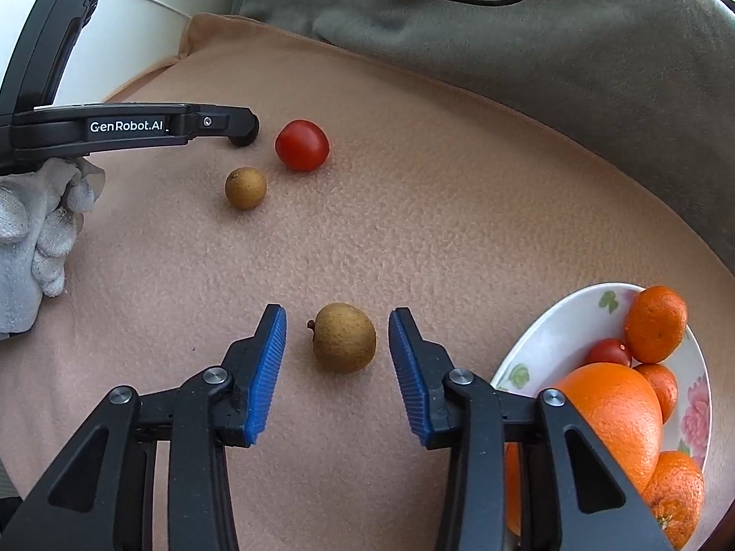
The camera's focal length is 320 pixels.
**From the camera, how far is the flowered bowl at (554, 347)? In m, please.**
I'd say 0.111 m.

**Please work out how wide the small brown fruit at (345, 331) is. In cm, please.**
Best guess: 2.6 cm.

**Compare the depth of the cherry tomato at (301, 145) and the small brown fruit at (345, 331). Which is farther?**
The cherry tomato lies farther out.

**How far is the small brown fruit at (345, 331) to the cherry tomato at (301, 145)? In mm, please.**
That's roughly 117 mm.

